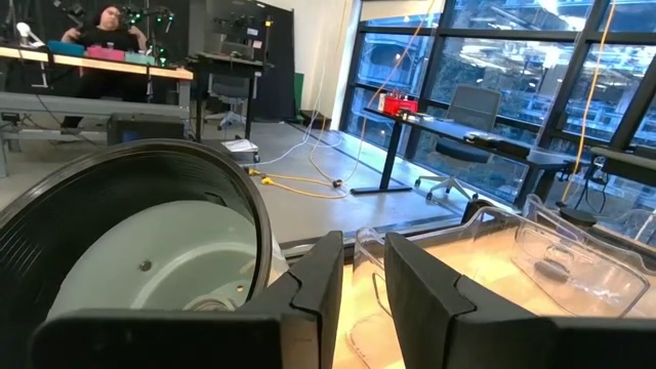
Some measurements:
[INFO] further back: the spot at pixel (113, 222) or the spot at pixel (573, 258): The spot at pixel (573, 258)
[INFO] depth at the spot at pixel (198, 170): 13.5 cm
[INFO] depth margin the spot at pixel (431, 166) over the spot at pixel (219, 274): 401.4 cm
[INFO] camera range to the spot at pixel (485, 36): 368.5 cm
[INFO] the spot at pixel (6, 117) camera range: 240.0 cm
